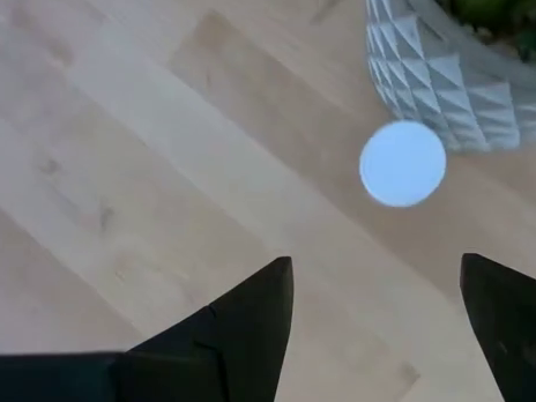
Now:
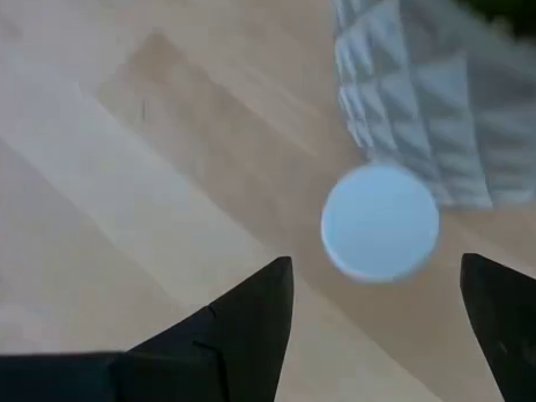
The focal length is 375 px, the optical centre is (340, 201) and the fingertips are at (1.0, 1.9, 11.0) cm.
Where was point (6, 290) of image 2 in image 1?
[121, 222]
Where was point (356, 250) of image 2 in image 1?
[386, 187]
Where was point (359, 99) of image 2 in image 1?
[386, 70]
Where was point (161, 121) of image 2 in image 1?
[223, 87]
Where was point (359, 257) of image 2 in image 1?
[388, 192]
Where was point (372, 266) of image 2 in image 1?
[397, 199]
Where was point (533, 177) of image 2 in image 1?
[513, 129]
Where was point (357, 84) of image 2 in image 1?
[385, 60]
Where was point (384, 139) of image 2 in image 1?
[405, 100]
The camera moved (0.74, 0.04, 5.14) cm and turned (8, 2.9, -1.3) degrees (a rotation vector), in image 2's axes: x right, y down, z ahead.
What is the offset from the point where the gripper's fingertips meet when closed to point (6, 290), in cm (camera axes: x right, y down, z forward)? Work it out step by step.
In image 1: (121, 222)
Lens distortion: small
With the camera's turn undone = (121, 222) rotated by (-8, -2.9, 1.3) degrees = (90, 271)
Shift in x = 90 − 6 = 84 px
Pixels from centre = 90 − 340 = -250 px
Depth = (focal length × move right − pixels from centre × move ahead) ÷ shift = (375 × 0.74 − (-250) × 5.14) ÷ 84 = (277.5 − (-1285)) ÷ 84 = 1562.5 ÷ 84 = 18.6 cm
Right of the camera ≈ -16.8 cm
Down from the camera ≈ 4.5 cm
From the fingertips = (right, down, depth) − fingertips = (-16.8, 4.5, 18.6) − (1.0, 1.9, 11.0) = (-17.8, 2.6, 7.6) cm
Is that point where the fingertips would close? no
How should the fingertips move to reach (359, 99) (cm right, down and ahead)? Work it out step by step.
In image 1: (386, 70)
Lens distortion: small
With the camera's turn undone = (386, 70) rotated by (-8, -2.9, 1.3) degrees = (368, 128)
Shift in y = 128 − 99 = 29 px
Pixels from centre = 128 − 201 = -73 px
Depth = (focal length × move down − pixels from centre × move ahead) ÷ shift = (375 × 0.04 − (-73) × 5.14) ÷ 29 = (15 − (-375.22)) ÷ 29 = 390.22 ÷ 29 = 13.5 cm
Right of the camera = (x − centre x) × depth ÷ focal length = (359 − 340) × 13.5 ÷ 375 = 0.7 cm
Down from the camera = (y − centre y) × depth ÷ focal length = (99 − 201) × 13.5 ÷ 375 = -3.7 cm
From the fingertips = (right, down, depth) − fingertips = (0.7, -3.7, 13.5) − (1.0, 1.9, 11.0) = (-0.3, -5.6, 2.5) cm
Is that point where the fingertips would close? no
